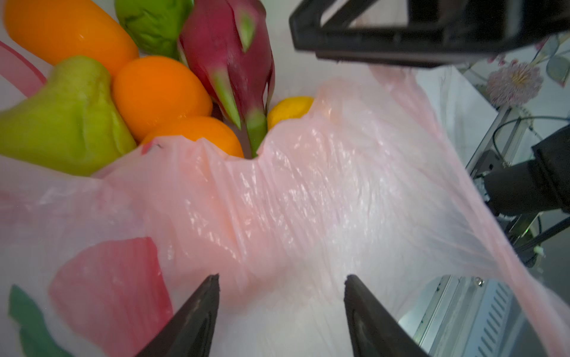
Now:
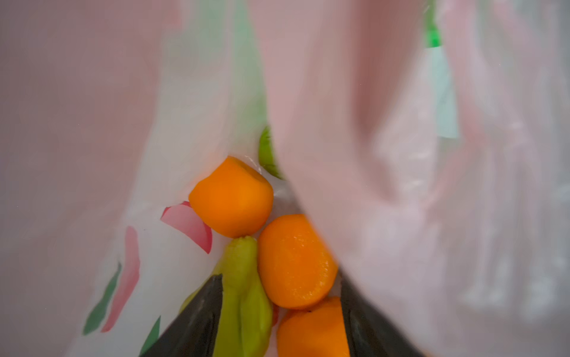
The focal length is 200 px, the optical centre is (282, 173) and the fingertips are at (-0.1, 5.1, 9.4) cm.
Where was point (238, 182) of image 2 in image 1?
[78, 14]
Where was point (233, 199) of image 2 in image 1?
[69, 25]
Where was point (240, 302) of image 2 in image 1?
[80, 106]
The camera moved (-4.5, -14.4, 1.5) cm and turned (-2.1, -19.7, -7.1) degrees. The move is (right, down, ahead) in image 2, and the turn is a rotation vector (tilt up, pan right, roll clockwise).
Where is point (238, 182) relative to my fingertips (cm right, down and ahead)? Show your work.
In image 1: (78, 14)
Lens distortion: small
Corrected for the turn = (78, 14) rotated by (2.1, 19.7, 7.1) degrees = (197, 22)
Parallax in y = 22 - 182 = -160 px
Pixels from centre = 22 - 173 = -151 px
Depth = (focal length * move down - pixels from centre * move ahead) / parallax = (200 * (-14.4) - (-151) * 1.5) / (-160) = (-2880 - (-226.5)) / (-160) = -2653.5 / (-160) = 16.6 cm
Right of the camera = (x - centre x) * depth / focal length = (238 - 282) * 16.6 / 200 = -3.7 cm
Down from the camera = (y - centre y) * depth / focal length = (182 - 173) * 16.6 / 200 = 0.7 cm
From the fingertips = (right, down, depth) - fingertips = (-3.7, 0.7, 16.6) - (-0.1, 5.1, 9.4) = (-3.6, -4.4, 7.2) cm
Is that point where the fingertips would close? no
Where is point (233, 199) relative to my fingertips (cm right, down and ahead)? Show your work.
In image 1: (69, 25)
Lens distortion: small
Corrected for the turn = (69, 25) rotated by (2.1, 19.7, 7.1) degrees = (191, 32)
Parallax in y = 32 - 199 = -167 px
Pixels from centre = 32 - 173 = -141 px
Depth = (focal length * move down - pixels from centre * move ahead) / parallax = (200 * (-14.4) - (-141) * 1.5) / (-167) = (-2880 - (-211.5)) / (-167) = -2668.5 / (-167) = 16.0 cm
Right of the camera = (x - centre x) * depth / focal length = (233 - 282) * 16.0 / 200 = -3.9 cm
Down from the camera = (y - centre y) * depth / focal length = (199 - 173) * 16.0 / 200 = 2.1 cm
From the fingertips = (right, down, depth) - fingertips = (-3.9, 2.1, 16.0) - (-0.1, 5.1, 9.4) = (-3.8, -3.0, 6.6) cm
Is that point where the fingertips would close? no
